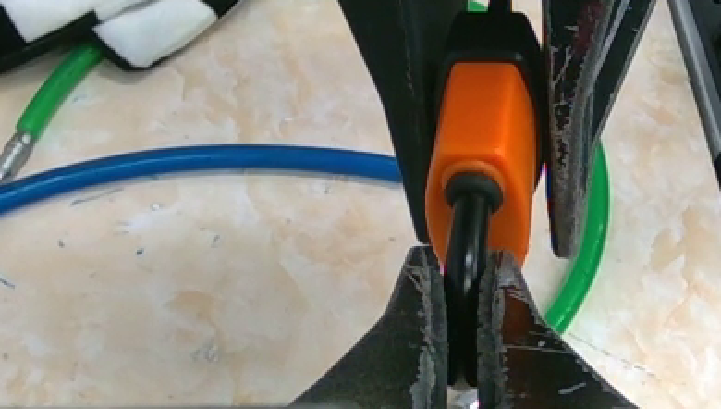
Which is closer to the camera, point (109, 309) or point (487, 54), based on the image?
point (487, 54)

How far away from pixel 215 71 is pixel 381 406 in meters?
0.398

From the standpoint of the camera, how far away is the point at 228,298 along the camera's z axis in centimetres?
37.8

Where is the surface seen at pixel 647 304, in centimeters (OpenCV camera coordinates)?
(14.5, 5.0, 38.8)

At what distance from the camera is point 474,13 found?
16.6cm

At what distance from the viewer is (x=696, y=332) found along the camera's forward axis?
38.2cm

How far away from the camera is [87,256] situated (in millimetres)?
387

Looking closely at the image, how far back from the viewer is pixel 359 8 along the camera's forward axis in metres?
0.160

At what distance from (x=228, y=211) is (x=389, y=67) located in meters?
0.252

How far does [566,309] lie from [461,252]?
10.06 inches

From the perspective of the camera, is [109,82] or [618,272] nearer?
[618,272]

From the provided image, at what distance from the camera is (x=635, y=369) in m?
0.369

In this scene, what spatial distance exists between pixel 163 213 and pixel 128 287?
1.65 inches

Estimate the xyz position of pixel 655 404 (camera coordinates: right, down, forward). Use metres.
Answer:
(0.137, 0.093, 0.358)

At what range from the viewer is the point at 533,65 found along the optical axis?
157 mm

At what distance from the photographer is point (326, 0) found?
50.0 centimetres

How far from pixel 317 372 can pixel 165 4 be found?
225 millimetres

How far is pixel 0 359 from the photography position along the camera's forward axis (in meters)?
0.356

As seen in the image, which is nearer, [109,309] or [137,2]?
[109,309]

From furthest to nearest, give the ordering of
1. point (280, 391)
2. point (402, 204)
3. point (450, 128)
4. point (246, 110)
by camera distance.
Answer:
point (246, 110) > point (402, 204) > point (280, 391) > point (450, 128)

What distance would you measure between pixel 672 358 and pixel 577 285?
57mm

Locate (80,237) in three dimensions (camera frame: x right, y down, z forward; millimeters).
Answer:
(-128, 15, 392)

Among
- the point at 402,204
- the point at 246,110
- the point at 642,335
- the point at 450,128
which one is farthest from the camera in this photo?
the point at 246,110
